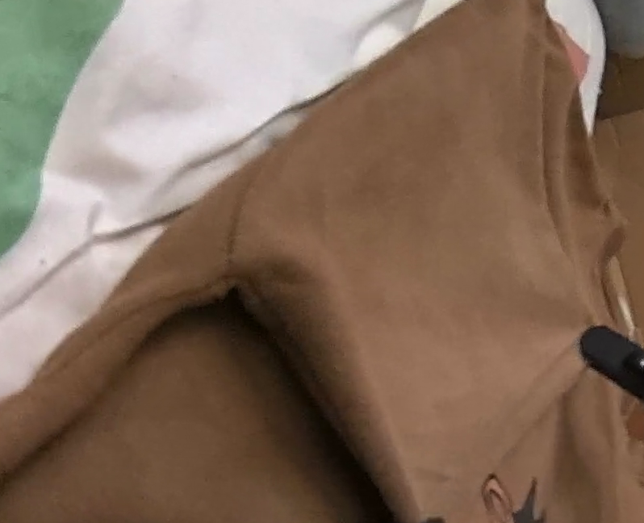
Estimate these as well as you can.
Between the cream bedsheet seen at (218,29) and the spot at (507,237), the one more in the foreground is the cream bedsheet seen at (218,29).
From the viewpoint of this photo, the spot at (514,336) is 223 millimeters away.
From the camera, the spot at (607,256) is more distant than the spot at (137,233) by 216 millimeters.
